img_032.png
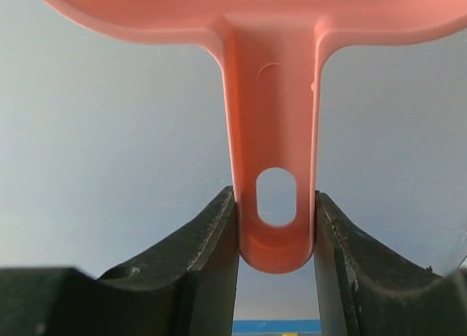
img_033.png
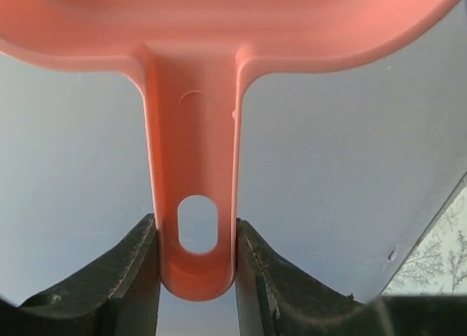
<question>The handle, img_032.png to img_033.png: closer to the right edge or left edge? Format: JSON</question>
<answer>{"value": "left edge"}</answer>
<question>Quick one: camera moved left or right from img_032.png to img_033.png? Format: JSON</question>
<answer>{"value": "right"}</answer>
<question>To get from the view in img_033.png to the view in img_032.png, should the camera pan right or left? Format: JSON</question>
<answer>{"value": "left"}</answer>
